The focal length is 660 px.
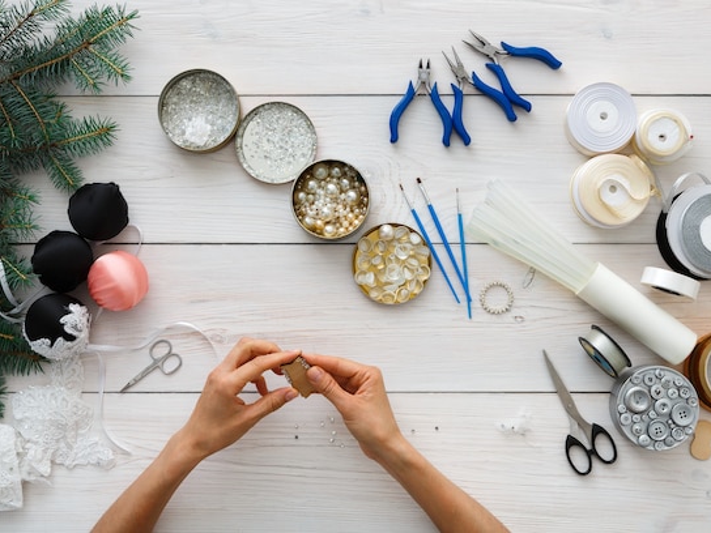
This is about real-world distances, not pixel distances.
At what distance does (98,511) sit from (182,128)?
752 mm

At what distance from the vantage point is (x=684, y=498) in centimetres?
127

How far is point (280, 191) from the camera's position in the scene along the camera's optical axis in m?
1.27

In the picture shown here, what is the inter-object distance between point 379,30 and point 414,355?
0.64 m

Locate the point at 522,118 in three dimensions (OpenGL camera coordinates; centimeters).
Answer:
(33, 29, -129)

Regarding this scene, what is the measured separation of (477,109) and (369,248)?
1.14ft

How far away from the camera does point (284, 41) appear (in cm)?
128

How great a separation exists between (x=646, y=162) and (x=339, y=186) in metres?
0.60

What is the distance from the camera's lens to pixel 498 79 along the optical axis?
1.28 metres

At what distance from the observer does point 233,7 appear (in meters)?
1.28

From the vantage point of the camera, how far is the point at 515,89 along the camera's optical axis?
1294 millimetres

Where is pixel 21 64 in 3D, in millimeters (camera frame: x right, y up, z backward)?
(-626, 379, -1216)

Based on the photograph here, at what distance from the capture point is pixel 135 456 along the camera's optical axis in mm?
1254

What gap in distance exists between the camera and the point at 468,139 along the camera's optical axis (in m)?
1.27

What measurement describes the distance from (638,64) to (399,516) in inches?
39.0

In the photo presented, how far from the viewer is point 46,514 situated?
1249mm

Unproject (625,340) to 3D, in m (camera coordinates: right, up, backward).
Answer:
(0.52, -0.14, -1.29)

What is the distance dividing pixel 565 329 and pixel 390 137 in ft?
1.66
